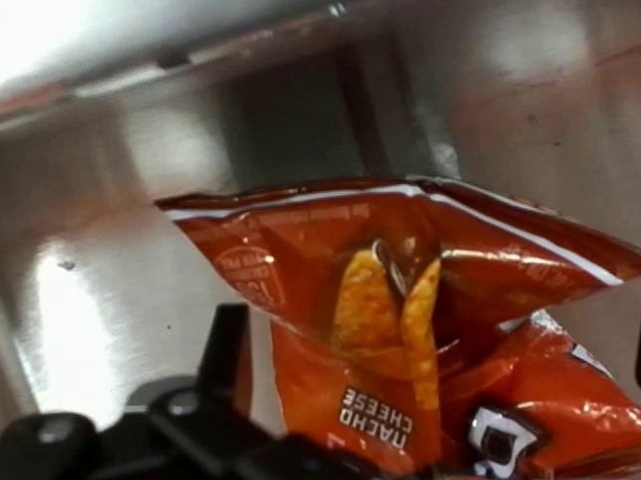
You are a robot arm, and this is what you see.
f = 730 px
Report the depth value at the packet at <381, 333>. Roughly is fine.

about 20 centimeters

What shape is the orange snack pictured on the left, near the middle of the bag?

It looks like a rounded triangle.

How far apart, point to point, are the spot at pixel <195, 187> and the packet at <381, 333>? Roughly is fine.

about 8 centimeters

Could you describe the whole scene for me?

A crumpled red bag of nacho cheese chips lies upside down on a shiny, metallic-looking surface. Black parts of a gripper show at the lower left, and bright reflections gleam on the metal.

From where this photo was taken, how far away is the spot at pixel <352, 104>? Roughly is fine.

about 23 centimeters

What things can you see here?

A nacho cheese chip bag, a shiny metal surface and black gripper parts.

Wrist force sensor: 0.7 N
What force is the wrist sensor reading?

The wrist force sensor reads 0.7 N.

